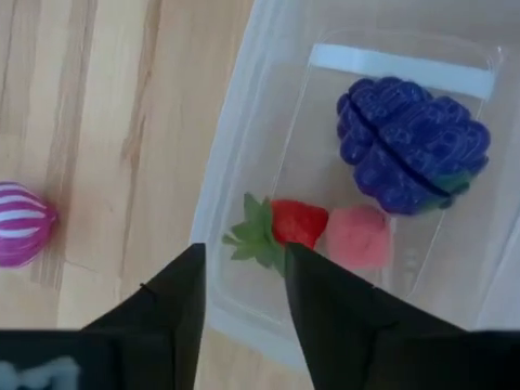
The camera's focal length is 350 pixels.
Euclidean distance to the red strawberry located at [291, 228] from fingertips	6.2 centimetres.
depth reading for the magenta striped ball located at [12, 218]	20.0 centimetres.
the magenta striped ball located at [12, 218] left-right offset	Left by 12.4 centimetres.
